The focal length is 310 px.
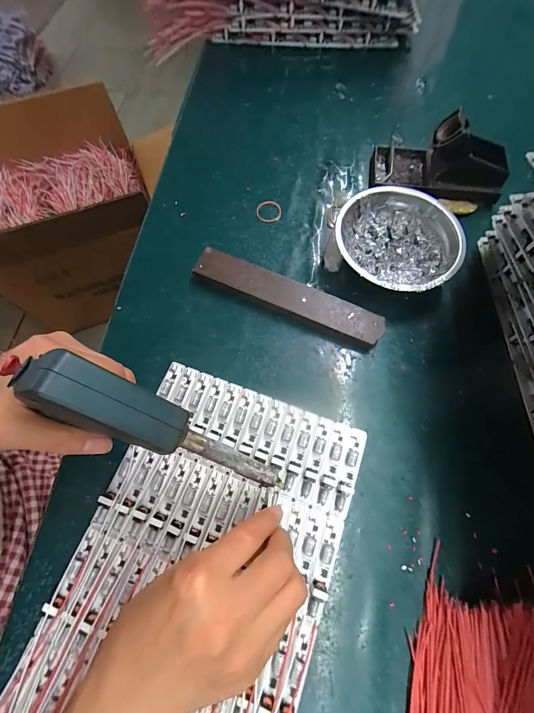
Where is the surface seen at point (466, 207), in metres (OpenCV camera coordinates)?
(0.235, -0.175, 0.363)

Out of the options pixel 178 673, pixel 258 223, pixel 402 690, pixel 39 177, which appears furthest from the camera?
pixel 39 177

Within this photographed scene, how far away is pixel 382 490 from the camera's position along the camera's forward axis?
0.262 metres

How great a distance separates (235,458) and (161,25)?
67.9cm

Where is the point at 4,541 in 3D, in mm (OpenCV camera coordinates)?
(-245, 172, 288)

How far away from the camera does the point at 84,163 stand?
2.985 feet

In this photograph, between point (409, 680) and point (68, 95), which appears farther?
point (68, 95)

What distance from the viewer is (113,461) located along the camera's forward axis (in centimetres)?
27.1

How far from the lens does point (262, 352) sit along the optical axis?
0.308 metres

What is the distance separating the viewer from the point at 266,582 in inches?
6.97

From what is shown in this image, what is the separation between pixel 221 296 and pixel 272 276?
59 millimetres

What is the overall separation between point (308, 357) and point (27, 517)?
1.057 ft

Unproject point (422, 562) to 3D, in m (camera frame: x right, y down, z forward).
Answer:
(0.122, 0.162, 0.242)

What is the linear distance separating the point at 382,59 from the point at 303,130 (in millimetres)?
199

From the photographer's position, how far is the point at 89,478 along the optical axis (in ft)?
0.872

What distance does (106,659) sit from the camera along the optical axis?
0.561ft

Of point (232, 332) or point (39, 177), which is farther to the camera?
point (39, 177)

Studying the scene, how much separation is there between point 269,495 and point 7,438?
187 millimetres

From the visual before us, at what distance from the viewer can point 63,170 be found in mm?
904

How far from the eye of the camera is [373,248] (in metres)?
0.342

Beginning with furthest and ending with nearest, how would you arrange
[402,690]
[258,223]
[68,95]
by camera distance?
[68,95]
[258,223]
[402,690]

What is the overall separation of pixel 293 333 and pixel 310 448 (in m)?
0.114

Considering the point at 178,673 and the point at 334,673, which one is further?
the point at 334,673
